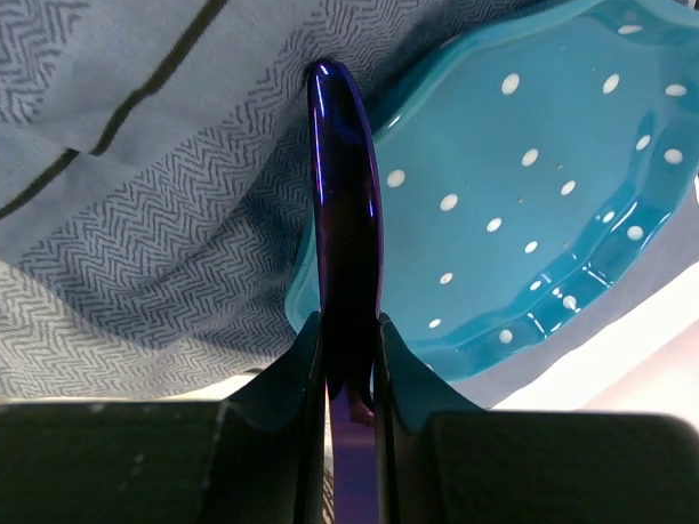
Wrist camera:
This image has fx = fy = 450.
**Question:** Say the depth of the glossy blue-purple knife at pixel (343, 194). Give it in centimetres. Number only.
**Answer:** 10.6

**Question:** Which is the closer of the two, point (270, 381) or the teal dotted plate at pixel (536, 183)?
**Answer:** point (270, 381)

**Question:** Could you estimate how far point (154, 371) is from the camera (centimetres)? Number only.
**Answer:** 16.8

**Question:** Next, the distance between point (154, 371) and the glossy blue-purple knife at pixel (343, 194). Give it in centimetres. Number only.
**Answer:** 11.0

**Question:** Please compare point (584, 156) and point (1, 114) and say which is nearer to the camera.
**Answer:** point (1, 114)

**Question:** Along the viewing direction, how far away is point (202, 50) (centimetres)? Number only.
**Answer:** 10.4

